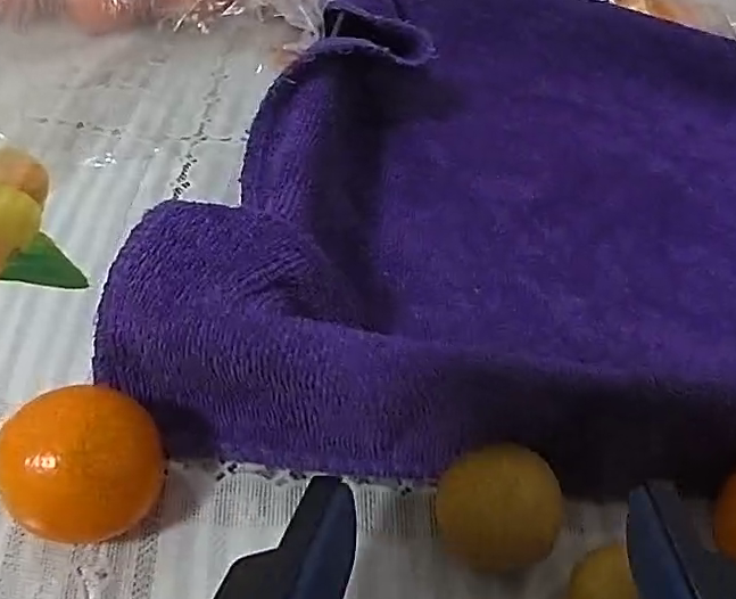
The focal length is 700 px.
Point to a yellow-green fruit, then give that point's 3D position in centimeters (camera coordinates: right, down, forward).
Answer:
[499, 507], at (2.5, 4.1, 13.0)

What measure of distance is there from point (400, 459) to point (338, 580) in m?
0.047

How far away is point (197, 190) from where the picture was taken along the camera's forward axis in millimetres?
211

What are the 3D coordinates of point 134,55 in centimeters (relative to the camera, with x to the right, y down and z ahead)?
(-9.7, -9.7, 26.0)

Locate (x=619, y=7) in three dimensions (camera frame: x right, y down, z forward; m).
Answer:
(0.104, -0.128, 0.271)

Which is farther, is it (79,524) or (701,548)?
(79,524)

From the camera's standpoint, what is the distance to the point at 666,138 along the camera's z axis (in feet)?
0.861

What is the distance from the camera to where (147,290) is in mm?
138

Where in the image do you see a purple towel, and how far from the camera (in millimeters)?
[617,234], 215 millimeters

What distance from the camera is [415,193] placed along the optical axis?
0.711 ft

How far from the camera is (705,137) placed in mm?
270

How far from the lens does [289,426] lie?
142 millimetres

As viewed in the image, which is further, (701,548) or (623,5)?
(623,5)

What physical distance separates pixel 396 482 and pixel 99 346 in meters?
0.073

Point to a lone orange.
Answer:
(79, 461)

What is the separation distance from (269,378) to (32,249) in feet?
0.330

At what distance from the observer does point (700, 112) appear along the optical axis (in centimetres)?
27.9

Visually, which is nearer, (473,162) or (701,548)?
(701,548)

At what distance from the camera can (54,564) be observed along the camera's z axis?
5.16 inches

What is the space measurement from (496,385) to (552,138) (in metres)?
0.145
